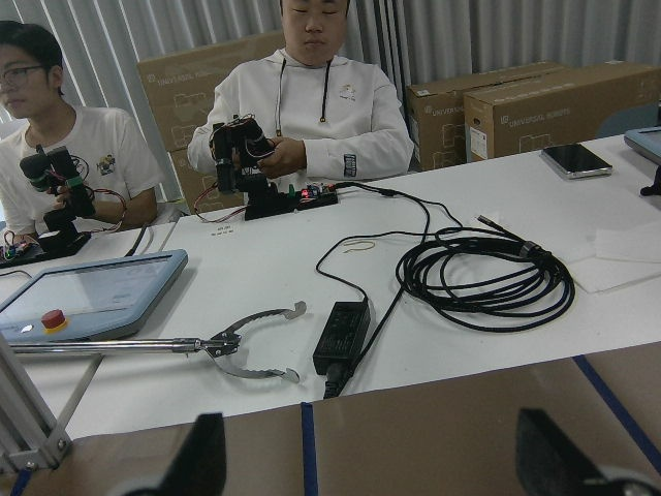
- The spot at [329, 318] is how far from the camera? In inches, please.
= 23.7
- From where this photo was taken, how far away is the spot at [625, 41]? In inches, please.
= 120.9
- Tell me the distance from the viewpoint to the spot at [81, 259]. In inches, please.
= 37.9
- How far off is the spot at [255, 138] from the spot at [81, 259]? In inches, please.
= 17.0
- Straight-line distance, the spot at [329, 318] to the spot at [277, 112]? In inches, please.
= 32.4
